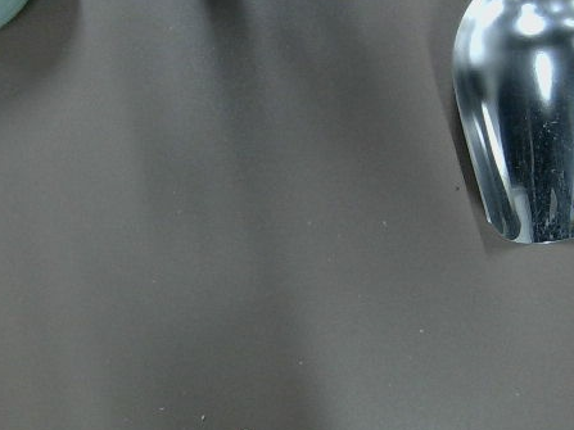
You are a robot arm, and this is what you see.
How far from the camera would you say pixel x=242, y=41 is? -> 0.36 m
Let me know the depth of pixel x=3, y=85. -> 0.37 m
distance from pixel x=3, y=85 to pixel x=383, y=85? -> 0.24 m
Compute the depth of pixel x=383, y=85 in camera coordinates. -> 0.35 m
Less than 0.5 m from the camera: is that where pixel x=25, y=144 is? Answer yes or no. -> yes
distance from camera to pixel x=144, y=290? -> 0.35 m
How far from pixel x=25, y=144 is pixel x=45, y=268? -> 0.08 m
